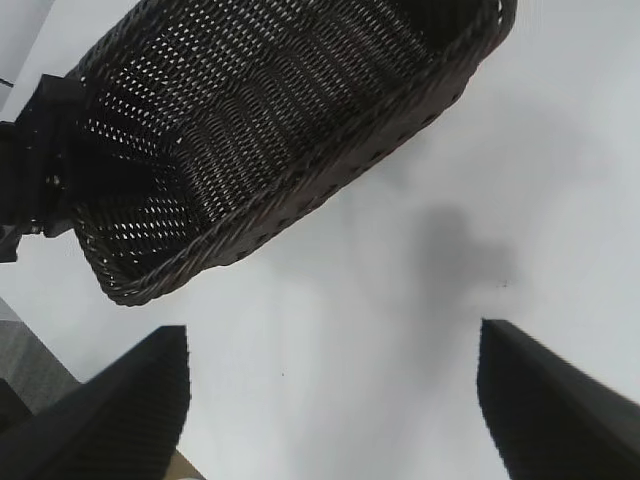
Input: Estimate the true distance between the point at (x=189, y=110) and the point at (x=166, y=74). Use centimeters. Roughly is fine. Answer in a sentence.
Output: The vector from the point at (x=189, y=110) to the point at (x=166, y=74) has a length of 4 centimeters.
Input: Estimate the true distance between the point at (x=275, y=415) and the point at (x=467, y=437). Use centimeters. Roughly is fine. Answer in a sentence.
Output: The vector from the point at (x=275, y=415) to the point at (x=467, y=437) has a length of 14 centimeters.
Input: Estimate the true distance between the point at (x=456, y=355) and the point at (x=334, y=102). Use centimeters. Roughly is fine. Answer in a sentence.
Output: The vector from the point at (x=456, y=355) to the point at (x=334, y=102) has a length of 21 centimeters.
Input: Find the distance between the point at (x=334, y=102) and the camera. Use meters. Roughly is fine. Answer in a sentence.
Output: From where the picture was taken, the point at (x=334, y=102) is about 0.40 meters away.
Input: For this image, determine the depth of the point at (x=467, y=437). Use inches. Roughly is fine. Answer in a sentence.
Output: The camera is separated from the point at (x=467, y=437) by 12 inches.
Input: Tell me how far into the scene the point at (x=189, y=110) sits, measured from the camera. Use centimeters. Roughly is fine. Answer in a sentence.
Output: In this image, the depth of the point at (x=189, y=110) is roughly 45 centimeters.
